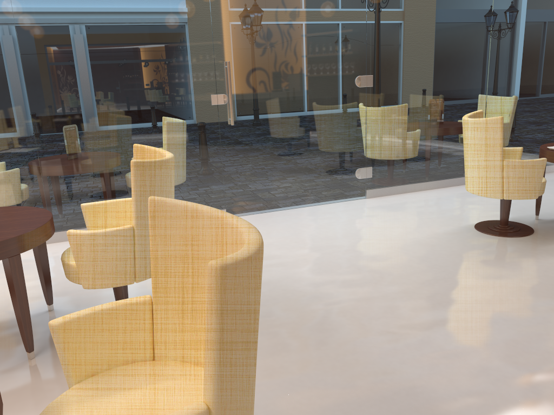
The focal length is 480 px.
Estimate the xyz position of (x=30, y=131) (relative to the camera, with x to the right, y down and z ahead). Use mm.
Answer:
(-2133, -661, 4144)

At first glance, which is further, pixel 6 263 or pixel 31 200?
pixel 31 200

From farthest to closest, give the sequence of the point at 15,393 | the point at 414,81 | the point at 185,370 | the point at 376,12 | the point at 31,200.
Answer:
the point at 414,81 → the point at 376,12 → the point at 31,200 → the point at 15,393 → the point at 185,370

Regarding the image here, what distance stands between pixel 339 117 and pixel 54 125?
2781 mm

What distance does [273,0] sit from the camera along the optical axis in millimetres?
4602

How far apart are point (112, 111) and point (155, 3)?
1025mm

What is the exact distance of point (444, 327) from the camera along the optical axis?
8.75 ft

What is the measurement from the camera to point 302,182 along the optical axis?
5150 mm

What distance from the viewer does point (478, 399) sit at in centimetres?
207

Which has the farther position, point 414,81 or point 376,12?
point 414,81

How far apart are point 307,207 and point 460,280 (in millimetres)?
2218

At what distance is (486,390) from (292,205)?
10.7 ft

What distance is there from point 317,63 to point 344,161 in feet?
3.58

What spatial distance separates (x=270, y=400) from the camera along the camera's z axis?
213cm

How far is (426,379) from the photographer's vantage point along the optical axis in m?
2.22

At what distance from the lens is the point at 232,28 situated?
14.9 ft

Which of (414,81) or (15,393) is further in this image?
(414,81)

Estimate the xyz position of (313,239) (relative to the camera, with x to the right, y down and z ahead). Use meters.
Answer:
(0.32, 0.28, 4.19)

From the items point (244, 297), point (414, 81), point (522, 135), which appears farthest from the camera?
point (522, 135)

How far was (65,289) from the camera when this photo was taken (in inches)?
133

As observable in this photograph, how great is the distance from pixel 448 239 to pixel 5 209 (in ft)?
10.9

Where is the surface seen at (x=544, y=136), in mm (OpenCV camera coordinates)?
(3451, -911, 6189)

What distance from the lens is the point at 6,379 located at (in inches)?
93.3
